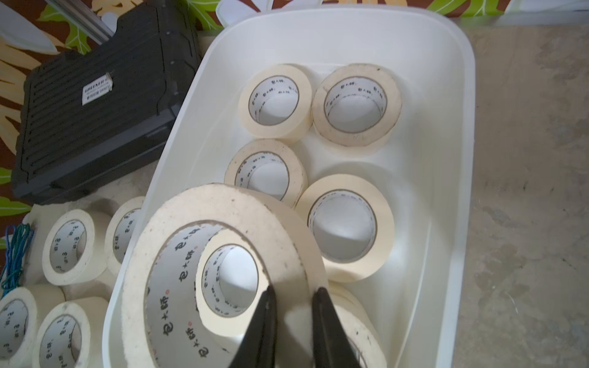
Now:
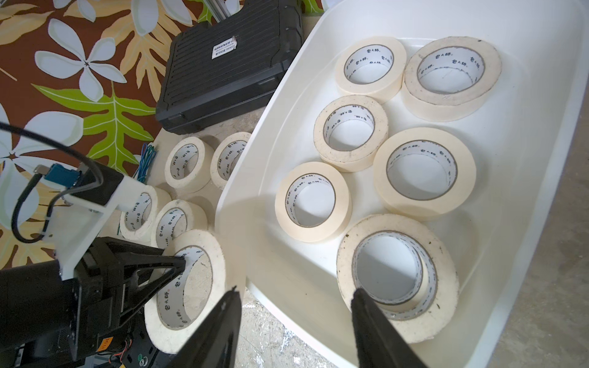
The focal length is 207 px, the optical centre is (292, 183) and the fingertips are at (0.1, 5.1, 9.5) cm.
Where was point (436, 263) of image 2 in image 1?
[366, 358]
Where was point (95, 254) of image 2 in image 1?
out of view
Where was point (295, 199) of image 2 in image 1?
[218, 272]
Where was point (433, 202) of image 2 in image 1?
[360, 263]
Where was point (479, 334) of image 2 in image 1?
out of view
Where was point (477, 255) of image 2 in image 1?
[405, 327]
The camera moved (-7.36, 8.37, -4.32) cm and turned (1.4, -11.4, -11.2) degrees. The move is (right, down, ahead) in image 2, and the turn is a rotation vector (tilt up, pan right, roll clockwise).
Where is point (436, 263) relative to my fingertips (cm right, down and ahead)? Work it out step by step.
In image 1: (366, 358)
Lens distortion: small
Without the rotation = (366, 358) rotated by (-1.4, 11.4, 11.2) degrees = (377, 398)
Disparity in y = 398 - 263 = 135 px
Pixels from centre = 398 - 183 = 215 px
Depth = (focal length × move down - pixels from centre × move ahead) / disparity = (207 × 8.37 - 215 × (-4.32)) / 135 = (1732.59 - (-928.8)) / 135 = 2661.39 / 135 = 19.7 cm
Right of the camera ≈ 13.7 cm
Down from the camera ≈ 7.1 cm
From the fingertips = (right, down, depth) - fingertips = (13.7, 7.1, 19.7) - (0.1, 5.1, 9.5) = (13.6, 2.0, 10.2) cm
Is that point where the fingertips would close? no
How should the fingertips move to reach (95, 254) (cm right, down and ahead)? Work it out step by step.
In image 1: out of view, so can't triangulate
Estimated depth ≈ 19.3 cm
Right of the camera ≈ -18.5 cm
Down from the camera ≈ 6.2 cm
From the fingertips = (right, down, depth) - fingertips = (-18.5, 6.2, 19.3) - (0.1, 5.1, 9.5) = (-18.6, 1.1, 9.8) cm
Is that point where the fingertips would close? no
